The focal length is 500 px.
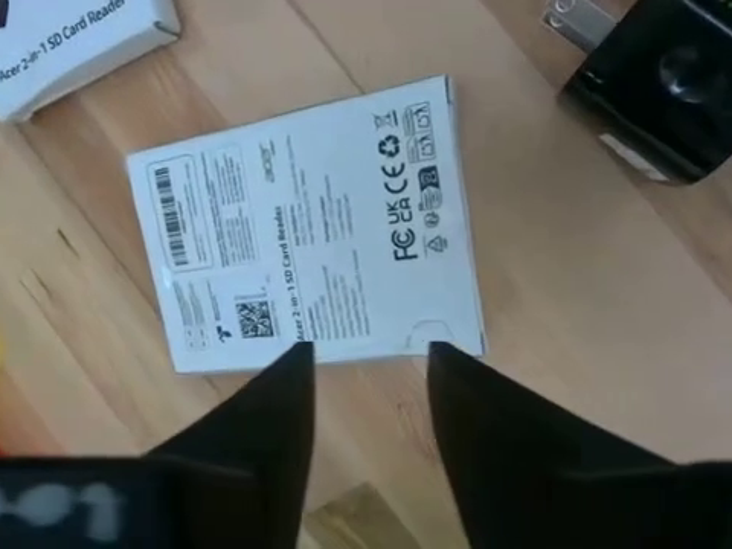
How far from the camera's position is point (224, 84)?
17.7cm

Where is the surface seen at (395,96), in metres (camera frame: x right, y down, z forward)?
(0.008, -0.051, 0.143)

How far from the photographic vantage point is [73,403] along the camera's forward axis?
0.225 m

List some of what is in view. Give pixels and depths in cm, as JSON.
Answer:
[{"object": "black block", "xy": [670, 77], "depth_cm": 11.5}, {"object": "white printed packet", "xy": [302, 226], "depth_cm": 15.9}]

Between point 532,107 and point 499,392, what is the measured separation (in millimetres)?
104

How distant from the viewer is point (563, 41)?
0.147m

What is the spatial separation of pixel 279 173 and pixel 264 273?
0.035m

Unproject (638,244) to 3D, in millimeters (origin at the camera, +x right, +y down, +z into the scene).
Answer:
(81, -9, 152)

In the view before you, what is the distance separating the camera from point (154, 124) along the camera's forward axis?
0.612 ft

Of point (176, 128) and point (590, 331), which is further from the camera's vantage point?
point (176, 128)

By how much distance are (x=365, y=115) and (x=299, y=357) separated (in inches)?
3.20

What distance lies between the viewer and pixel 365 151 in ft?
0.485

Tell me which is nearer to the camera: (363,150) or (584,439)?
(584,439)

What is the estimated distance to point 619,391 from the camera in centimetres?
16.1

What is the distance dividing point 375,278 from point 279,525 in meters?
0.099

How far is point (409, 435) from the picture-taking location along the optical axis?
0.599 ft

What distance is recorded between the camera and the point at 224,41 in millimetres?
174
